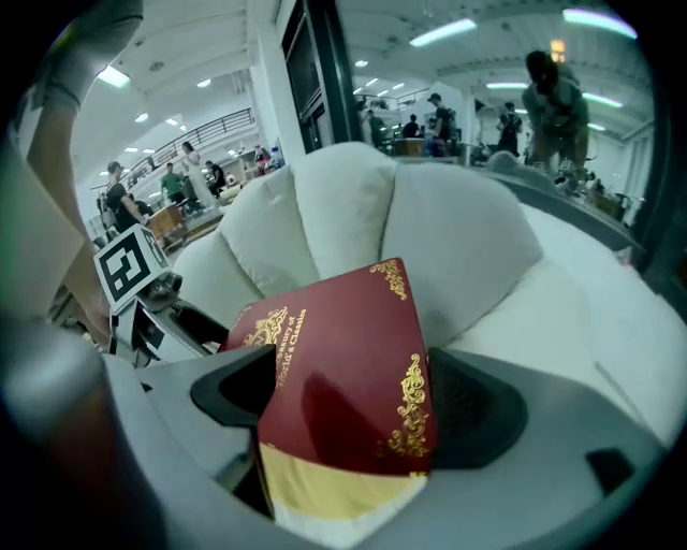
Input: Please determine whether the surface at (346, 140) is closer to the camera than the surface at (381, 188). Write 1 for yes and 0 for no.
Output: 0
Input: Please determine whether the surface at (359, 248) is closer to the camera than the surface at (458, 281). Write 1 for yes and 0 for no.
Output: 0
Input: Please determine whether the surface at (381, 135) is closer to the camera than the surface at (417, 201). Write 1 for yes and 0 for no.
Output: 0
